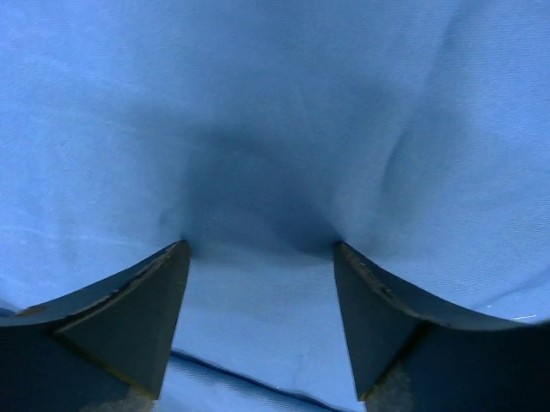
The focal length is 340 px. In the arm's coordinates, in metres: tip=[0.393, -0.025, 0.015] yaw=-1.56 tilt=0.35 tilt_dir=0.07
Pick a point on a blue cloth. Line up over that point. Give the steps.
Blue cloth: at (264, 132)
Going straight down, the gripper lands at: (261, 248)
Gap right in the picture ≈ 0.003 m
Gap up in the picture ≈ 0.054 m
Picture right, in the arm's axes = (cos(yaw), sin(yaw)) = (cos(-1.56), sin(-1.56)) = (0.011, -1.000)
Picture up, in the arm's axes = (-sin(yaw), cos(yaw)) = (1.000, 0.011)
Move = gap right × picture right + gap up × picture up = 0.003 × (0.011, -1.000) + 0.054 × (1.000, 0.011) = (0.054, -0.002) m
Target = tip + move = (0.393, -0.025) + (0.054, -0.002) = (0.447, -0.027) m
Length of the move = √(0.054² + (-0.002)²) = 0.054 m
Lined up before moving (within 0.02 m)? 0.054 ≥ 0.02, so no
